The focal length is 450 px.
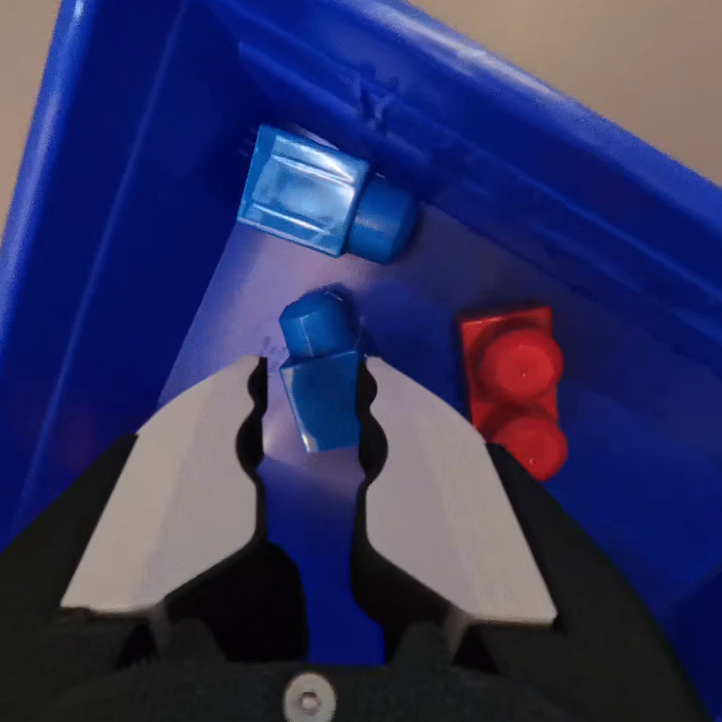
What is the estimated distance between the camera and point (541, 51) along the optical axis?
16.8 cm

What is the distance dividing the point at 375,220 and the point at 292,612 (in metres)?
0.181

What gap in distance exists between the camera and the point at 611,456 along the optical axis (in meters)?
0.203

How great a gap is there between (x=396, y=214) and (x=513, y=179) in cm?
4.9

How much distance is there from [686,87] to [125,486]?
0.684ft

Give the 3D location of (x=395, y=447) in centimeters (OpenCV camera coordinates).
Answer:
(0.7, 1.8, 9.2)

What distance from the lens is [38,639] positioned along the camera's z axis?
0.051 metres

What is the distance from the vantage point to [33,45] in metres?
0.173

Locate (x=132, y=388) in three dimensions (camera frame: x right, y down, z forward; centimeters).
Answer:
(-9.5, 1.2, 17.6)

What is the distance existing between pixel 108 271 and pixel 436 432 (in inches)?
3.93

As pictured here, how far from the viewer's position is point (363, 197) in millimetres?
153

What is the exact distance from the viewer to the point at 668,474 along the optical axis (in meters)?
0.204

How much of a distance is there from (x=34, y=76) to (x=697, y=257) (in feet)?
0.762

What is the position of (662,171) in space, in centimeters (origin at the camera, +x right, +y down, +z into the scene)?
(4.9, -3.0, 8.2)

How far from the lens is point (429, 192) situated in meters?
0.161

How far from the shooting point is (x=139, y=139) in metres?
0.108

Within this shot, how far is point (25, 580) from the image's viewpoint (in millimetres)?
58
